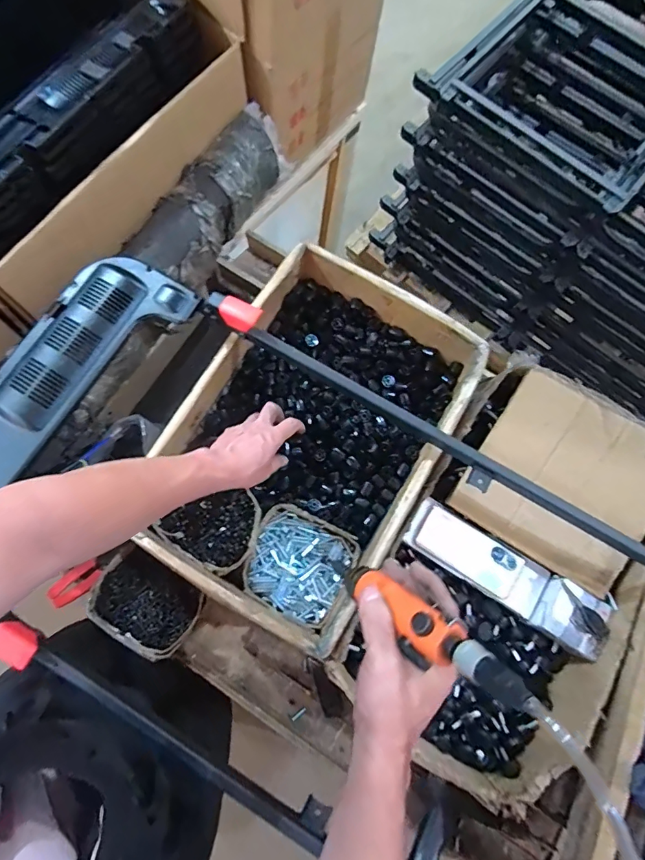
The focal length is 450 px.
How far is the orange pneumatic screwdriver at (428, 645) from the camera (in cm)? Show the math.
Edges: (344, 577), (531, 703)
Physical size across the line of sight ≈ 19.5 cm
Apparent size = √((531 - 344)² + (703 - 577)²) = 225 px
Depth = focal length × physical size / apparent size = 450 × 19.5 / 225 = 39.0 cm
